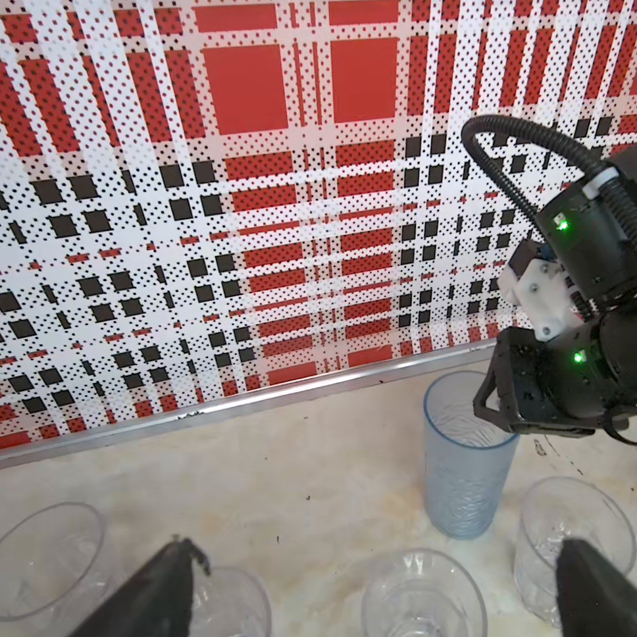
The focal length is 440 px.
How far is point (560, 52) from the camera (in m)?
0.487
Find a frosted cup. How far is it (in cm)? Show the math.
Pixel: (464, 494)
Edges: (425, 455), (512, 455)
Size in pixels = 512 − 425 = 87 px
Physical size ≈ 7.1 cm
Depth = focal length × physical size ÷ size in pixels = 440 × 7.1 ÷ 87 = 35.9 cm
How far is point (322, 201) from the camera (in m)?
0.508
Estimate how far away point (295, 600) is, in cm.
39.1
